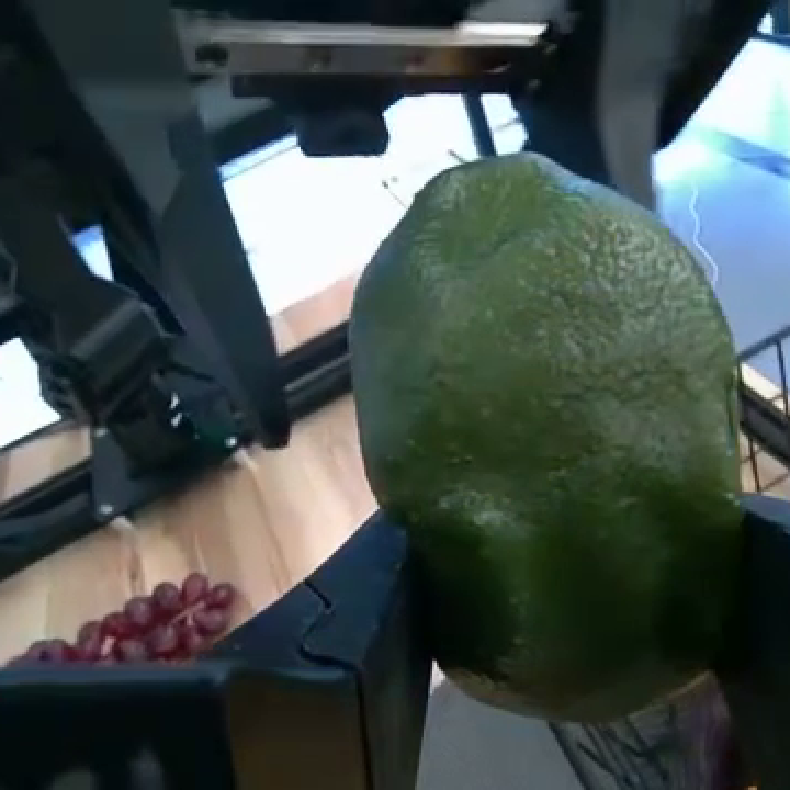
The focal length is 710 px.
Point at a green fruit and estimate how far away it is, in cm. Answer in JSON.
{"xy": [543, 347], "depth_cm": 7.9}
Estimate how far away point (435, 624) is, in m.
0.087
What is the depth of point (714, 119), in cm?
269.2
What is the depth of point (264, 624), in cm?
6.5
